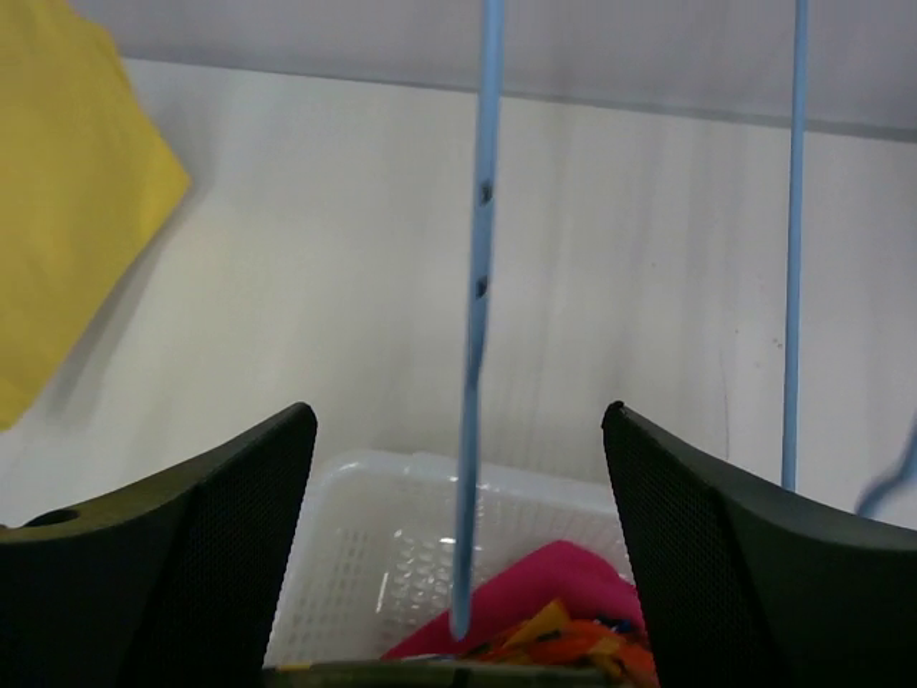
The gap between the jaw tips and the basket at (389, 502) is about 25.4 cm.
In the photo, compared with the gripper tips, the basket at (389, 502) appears lower.
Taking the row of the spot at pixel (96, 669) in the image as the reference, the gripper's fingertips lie above it.
